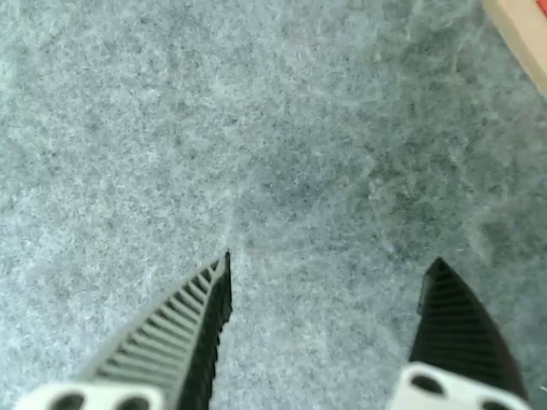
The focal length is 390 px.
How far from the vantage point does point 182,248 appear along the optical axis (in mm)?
164

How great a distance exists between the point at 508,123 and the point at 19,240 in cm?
20.9

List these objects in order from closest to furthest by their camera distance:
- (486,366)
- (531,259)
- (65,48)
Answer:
(486,366) < (531,259) < (65,48)

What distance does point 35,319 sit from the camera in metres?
0.179

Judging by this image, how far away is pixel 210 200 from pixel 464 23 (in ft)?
0.380

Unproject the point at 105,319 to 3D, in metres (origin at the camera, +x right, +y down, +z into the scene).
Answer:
(-0.074, 0.050, 0.173)

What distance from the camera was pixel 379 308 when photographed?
0.498 feet

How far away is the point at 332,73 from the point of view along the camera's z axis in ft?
0.486

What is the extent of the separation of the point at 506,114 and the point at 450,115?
1.9 centimetres

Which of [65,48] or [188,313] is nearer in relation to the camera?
[188,313]

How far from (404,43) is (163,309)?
0.406 feet

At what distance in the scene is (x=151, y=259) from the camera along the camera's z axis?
0.167 metres

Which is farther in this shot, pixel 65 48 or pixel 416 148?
pixel 65 48

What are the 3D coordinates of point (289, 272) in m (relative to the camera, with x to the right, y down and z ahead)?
(0.007, 0.027, 0.156)

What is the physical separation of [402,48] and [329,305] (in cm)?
10.2

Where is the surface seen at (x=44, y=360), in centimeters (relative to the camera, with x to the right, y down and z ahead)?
(-10.6, 7.1, 18.0)

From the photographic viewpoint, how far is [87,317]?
17.4cm

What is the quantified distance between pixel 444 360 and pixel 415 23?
0.117m

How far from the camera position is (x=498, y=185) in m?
0.141

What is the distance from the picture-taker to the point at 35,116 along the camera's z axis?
17.0 centimetres

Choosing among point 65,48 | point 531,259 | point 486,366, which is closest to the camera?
point 486,366

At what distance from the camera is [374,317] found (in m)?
0.152
